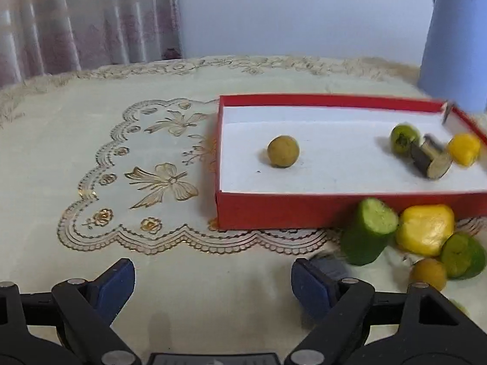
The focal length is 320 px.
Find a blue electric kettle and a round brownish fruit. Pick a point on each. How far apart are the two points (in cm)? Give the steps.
Blue electric kettle: pixel (463, 44), depth: about 37.3 cm
Round brownish fruit: pixel (283, 151), depth: about 28.1 cm
Difference across the image: about 40.5 cm
Depth difference = 37.3 - 28.1 = 9.2 cm
Total distance = sqrt(difference across the image^2 + depth difference^2) = sqrt(40.5^2 + 9.2^2) = 41.5 cm
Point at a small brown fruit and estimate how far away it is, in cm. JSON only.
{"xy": [429, 274], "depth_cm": 16.5}
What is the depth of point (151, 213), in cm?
25.5
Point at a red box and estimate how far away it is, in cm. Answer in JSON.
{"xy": [346, 207], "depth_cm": 21.2}
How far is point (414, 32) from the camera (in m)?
0.928
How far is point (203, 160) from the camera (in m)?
0.314
